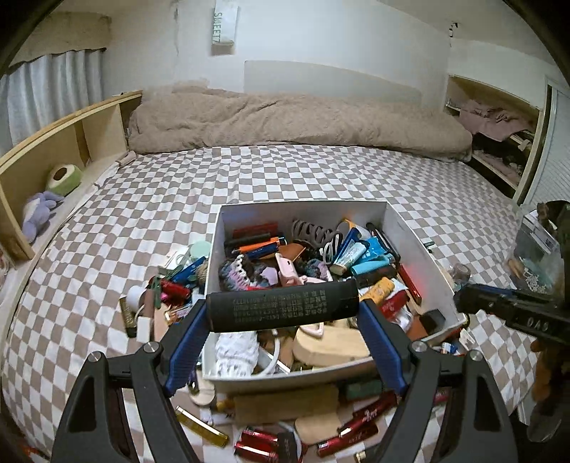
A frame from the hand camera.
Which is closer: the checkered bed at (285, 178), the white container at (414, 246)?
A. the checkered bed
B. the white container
B.

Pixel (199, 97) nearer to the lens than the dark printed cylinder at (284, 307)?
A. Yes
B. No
B.

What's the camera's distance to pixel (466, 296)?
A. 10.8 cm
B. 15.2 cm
B.

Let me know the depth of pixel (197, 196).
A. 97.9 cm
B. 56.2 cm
B.

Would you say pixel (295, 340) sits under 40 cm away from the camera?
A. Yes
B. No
A.

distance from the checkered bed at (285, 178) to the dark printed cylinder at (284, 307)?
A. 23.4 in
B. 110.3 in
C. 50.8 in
A.

